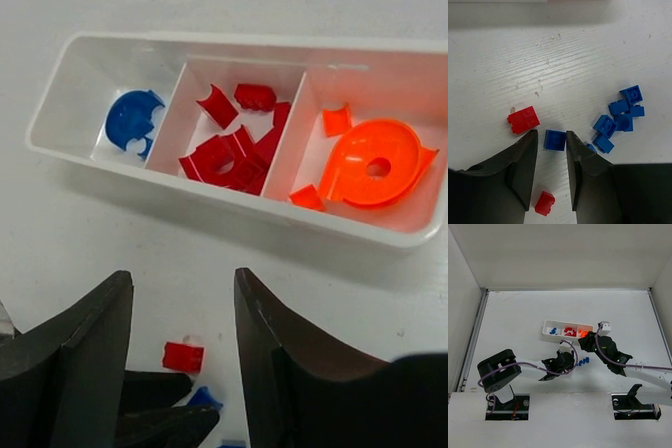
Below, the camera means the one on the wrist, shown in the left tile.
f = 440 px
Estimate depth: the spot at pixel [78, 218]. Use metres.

0.358 metres

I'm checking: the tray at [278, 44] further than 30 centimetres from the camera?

no

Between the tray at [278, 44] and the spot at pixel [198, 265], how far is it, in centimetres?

14.7 centimetres

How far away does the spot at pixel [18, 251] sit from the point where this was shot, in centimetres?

37.8 centimetres

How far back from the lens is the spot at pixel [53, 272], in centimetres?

35.4 centimetres

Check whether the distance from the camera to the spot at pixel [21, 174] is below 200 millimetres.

no

